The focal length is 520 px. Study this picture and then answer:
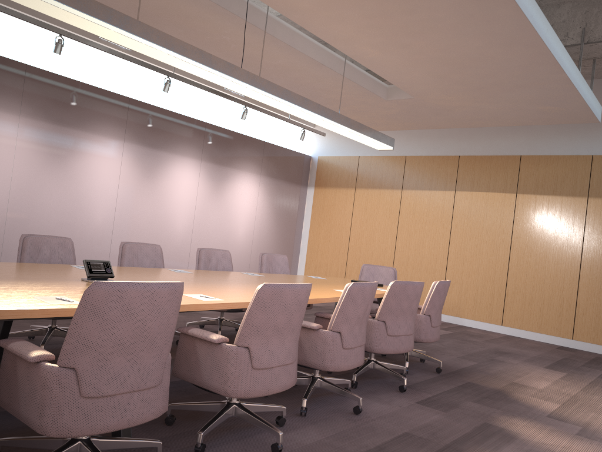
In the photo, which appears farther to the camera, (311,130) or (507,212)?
(311,130)

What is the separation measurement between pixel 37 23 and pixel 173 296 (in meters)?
4.84

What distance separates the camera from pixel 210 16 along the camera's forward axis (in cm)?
472

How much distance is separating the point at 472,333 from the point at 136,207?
576 centimetres

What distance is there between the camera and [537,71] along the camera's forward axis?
5.10 m

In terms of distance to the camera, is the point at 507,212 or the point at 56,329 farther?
the point at 507,212

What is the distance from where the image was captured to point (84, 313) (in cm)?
203

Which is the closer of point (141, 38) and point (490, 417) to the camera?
point (141, 38)

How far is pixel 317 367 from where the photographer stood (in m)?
3.59

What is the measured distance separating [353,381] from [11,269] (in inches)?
108

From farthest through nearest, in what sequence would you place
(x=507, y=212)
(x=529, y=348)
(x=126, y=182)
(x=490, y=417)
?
(x=507, y=212), (x=126, y=182), (x=529, y=348), (x=490, y=417)

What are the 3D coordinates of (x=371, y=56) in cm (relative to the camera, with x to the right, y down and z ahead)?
(71, -170, 524)

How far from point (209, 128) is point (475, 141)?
4806 mm

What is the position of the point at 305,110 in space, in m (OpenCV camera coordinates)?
(0.05, -1.11, 4.99)

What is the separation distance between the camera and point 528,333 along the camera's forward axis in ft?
28.1

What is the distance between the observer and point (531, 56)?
15.6 feet

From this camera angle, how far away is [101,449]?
2.42 m

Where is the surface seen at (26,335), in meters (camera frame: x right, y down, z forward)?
(-2.30, 0.91, 4.36)

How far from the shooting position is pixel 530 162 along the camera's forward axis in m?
8.78

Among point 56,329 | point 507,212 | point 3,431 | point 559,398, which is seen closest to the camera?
point 3,431

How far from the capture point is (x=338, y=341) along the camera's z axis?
3605mm

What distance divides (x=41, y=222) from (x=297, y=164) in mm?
5613

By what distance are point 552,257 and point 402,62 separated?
192 inches
